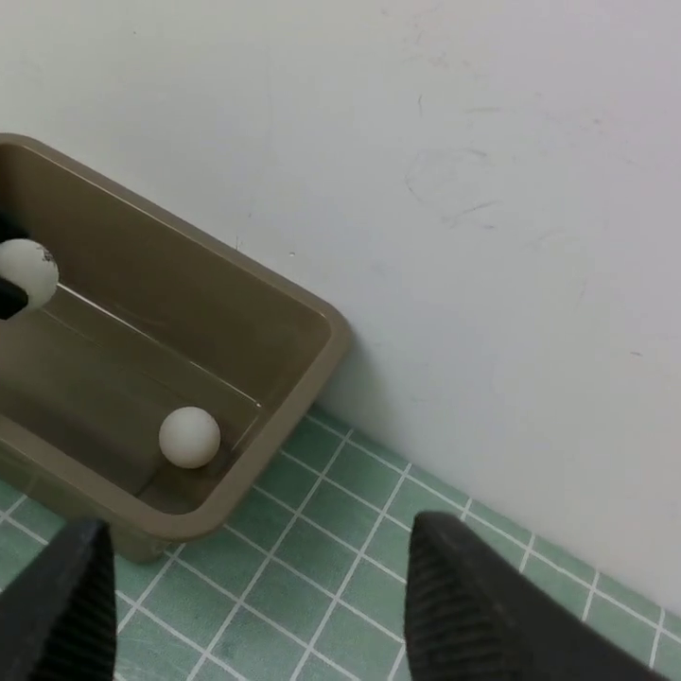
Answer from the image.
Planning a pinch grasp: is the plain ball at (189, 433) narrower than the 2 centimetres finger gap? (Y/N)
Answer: N
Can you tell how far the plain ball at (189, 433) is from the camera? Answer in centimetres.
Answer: about 55.8 centimetres
